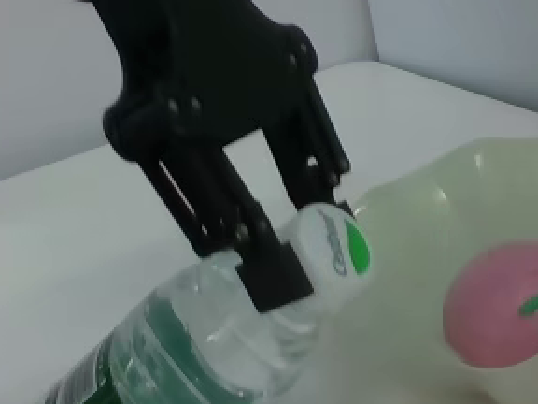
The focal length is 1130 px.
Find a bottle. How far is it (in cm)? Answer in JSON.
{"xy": [197, 363], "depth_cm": 37.8}
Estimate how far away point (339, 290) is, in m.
0.37
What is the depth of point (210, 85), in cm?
35.0
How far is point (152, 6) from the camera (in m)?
0.34
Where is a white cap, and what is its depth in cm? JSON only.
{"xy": [325, 236], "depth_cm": 37.2}
